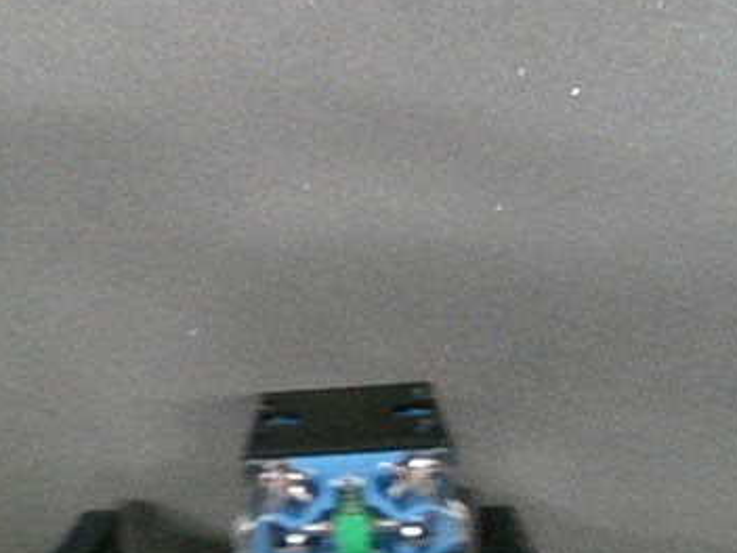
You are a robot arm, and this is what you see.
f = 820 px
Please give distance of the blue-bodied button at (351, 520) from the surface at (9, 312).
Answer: ~7.5 cm
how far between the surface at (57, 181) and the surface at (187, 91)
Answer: ~2.9 cm
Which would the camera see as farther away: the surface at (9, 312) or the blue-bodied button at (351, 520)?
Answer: the surface at (9, 312)
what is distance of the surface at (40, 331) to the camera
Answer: ~15.2 cm
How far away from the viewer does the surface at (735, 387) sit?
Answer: ~15.7 cm
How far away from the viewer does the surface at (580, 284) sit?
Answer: ~15.2 cm
